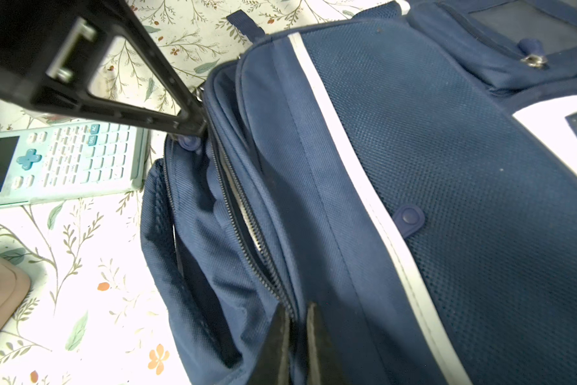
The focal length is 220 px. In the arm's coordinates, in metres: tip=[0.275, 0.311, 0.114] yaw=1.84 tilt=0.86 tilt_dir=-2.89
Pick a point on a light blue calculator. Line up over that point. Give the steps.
Light blue calculator: at (76, 160)
Spot straight below the gripper: (298, 313)
Gap right in the picture ~ -0.220 m
Gap up in the picture ~ 0.120 m
Picture right, in the arm's axes = (cos(yaw), sin(yaw)) = (cos(1.84), sin(1.84)) = (-0.266, 0.964)
Picture up, in the arm's axes = (-sin(yaw), cos(yaw)) = (-0.964, -0.266)
Move = gap right * picture right + gap up * picture up = -0.220 * (-0.266, 0.964) + 0.120 * (-0.964, -0.266) = (-0.057, -0.244) m
Goal = tip + move = (0.275, 0.311) + (-0.057, -0.244) = (0.218, 0.067) m
Distance to move = sqrt((-0.057)**2 + (-0.244)**2) = 0.251 m
Lined up before moving (within 0.02 m)? 0.251 >= 0.02, so no
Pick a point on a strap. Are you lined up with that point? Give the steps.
Strap: at (238, 18)
Spot straight below the gripper: (298, 313)
Gap right in the picture ~ -0.082 m
Gap up in the picture ~ 0.332 m
Picture right, in the arm's axes = (cos(yaw), sin(yaw)) = (cos(1.84), sin(1.84)) = (-0.266, 0.964)
Picture up, in the arm's axes = (-sin(yaw), cos(yaw)) = (-0.964, -0.266)
Move = gap right * picture right + gap up * picture up = -0.082 * (-0.266, 0.964) + 0.332 * (-0.964, -0.266) = (-0.298, -0.167) m
Goal = tip + move = (0.275, 0.311) + (-0.298, -0.167) = (-0.023, 0.144) m
Distance to move = sqrt((-0.298)**2 + (-0.167)**2) = 0.342 m
Lined up (within 0.02 m)? 0.342 >= 0.02, so no
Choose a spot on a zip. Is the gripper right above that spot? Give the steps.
Zip: at (484, 41)
Spot straight below the gripper: (298, 313)
Gap right in the picture ~ 0.155 m
Gap up in the picture ~ 0.185 m
Picture right, in the arm's axes = (cos(yaw), sin(yaw)) = (cos(1.84), sin(1.84)) = (-0.266, 0.964)
Picture up, in the arm's axes = (-sin(yaw), cos(yaw)) = (-0.964, -0.266)
Move = gap right * picture right + gap up * picture up = 0.155 * (-0.266, 0.964) + 0.185 * (-0.964, -0.266) = (-0.220, 0.100) m
Goal = tip + move = (0.275, 0.311) + (-0.220, 0.100) = (0.055, 0.411) m
Distance to move = sqrt((-0.220)**2 + 0.100**2) = 0.242 m
Lined up (within 0.02 m)? 0.242 >= 0.02, so no
